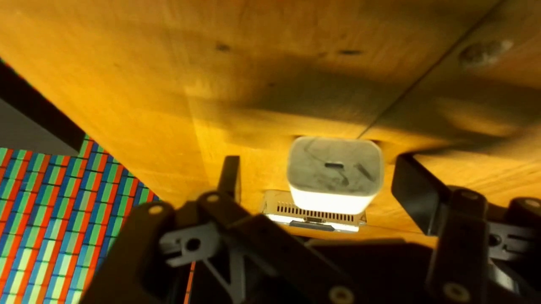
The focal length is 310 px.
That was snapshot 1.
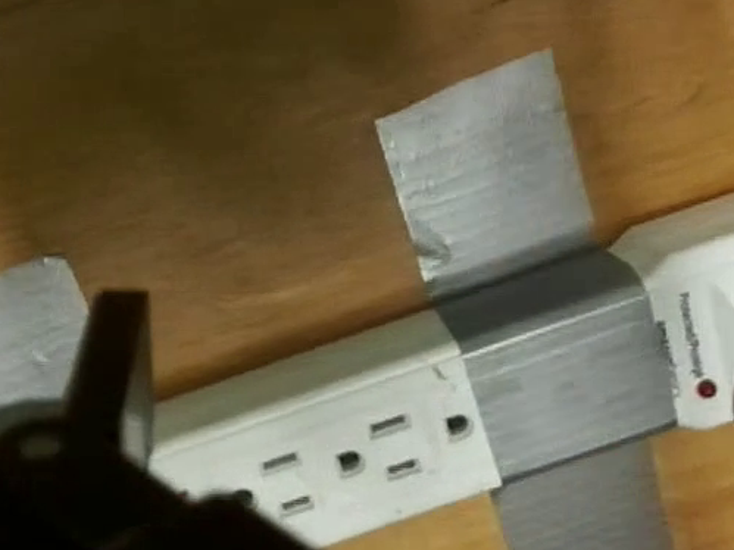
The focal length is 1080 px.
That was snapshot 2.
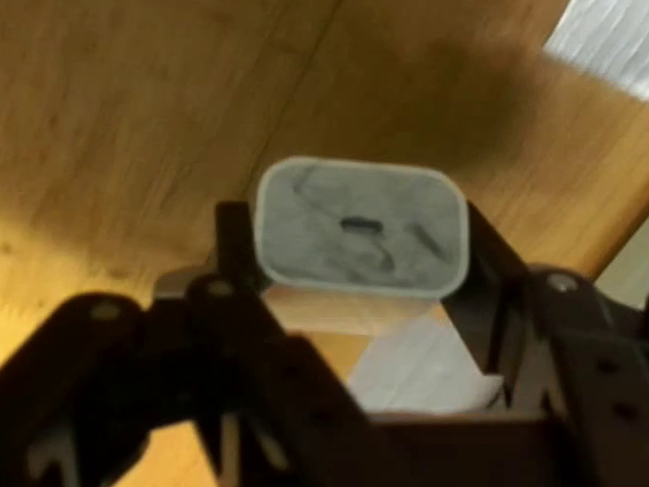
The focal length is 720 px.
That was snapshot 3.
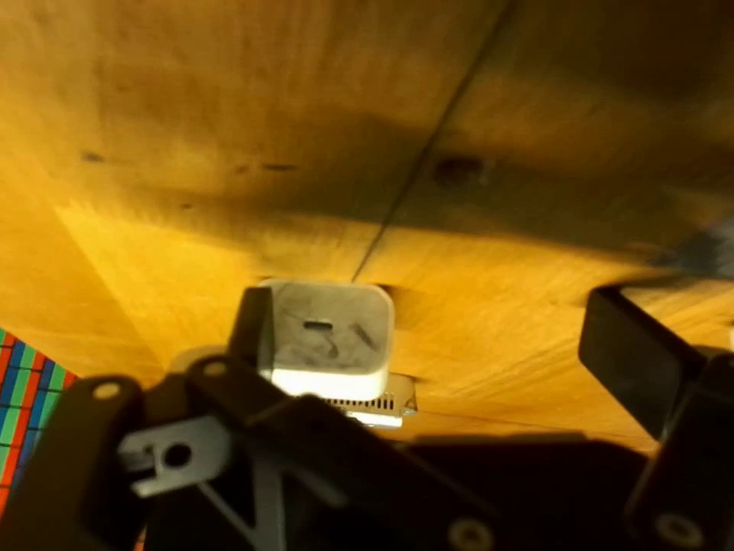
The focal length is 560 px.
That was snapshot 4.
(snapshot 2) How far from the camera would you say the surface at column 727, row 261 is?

Looks like 26.5 cm.

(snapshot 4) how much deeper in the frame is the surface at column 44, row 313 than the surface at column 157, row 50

The surface at column 44, row 313 sits 14.8 cm further back.

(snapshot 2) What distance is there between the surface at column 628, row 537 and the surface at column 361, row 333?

It comes to 10.5 cm.

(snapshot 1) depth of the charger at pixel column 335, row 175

The camera is 14.2 cm from the charger at pixel column 335, row 175.

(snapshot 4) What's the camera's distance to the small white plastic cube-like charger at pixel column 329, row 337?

About 15.8 cm from the camera.

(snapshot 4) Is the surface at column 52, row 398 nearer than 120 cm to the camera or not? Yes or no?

Yes.

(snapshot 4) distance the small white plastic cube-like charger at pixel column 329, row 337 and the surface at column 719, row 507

Roughly 10.3 cm in a straight line.

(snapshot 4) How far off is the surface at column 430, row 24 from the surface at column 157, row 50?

Just about 3.8 cm.

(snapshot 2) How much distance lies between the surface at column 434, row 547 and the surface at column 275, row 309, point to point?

The distance is about 8.8 cm.

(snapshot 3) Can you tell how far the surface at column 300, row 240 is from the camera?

14.4 cm.

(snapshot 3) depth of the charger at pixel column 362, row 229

Its depth is about 14.7 cm.

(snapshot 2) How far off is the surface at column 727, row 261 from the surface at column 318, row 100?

Looks like 10.5 cm.

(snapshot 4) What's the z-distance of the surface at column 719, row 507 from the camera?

The depth is 7.2 cm.

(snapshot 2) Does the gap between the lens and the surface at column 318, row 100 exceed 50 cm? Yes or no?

No.

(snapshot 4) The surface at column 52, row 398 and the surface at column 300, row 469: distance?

I'd say 72.7 cm.

